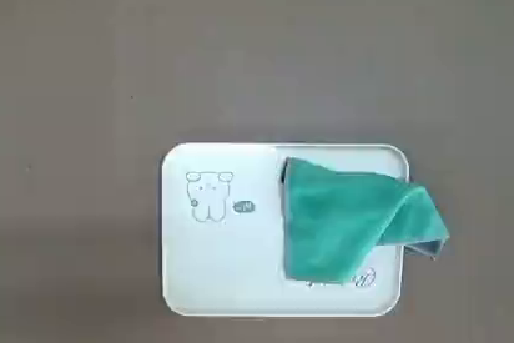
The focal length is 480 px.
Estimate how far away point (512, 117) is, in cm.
59.5
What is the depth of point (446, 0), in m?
0.575
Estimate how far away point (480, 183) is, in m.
0.608
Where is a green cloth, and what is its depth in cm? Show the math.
Location: (341, 213)
Opposite edges: (285, 218), (447, 230)
Span in the image = sqrt((447 - 285)^2 + (230 - 218)^2) = 162 px
Real span ≈ 19.9 cm
Depth = focal length * real span / span in the image = 480 * 19.9 / 162 = 59.0 cm
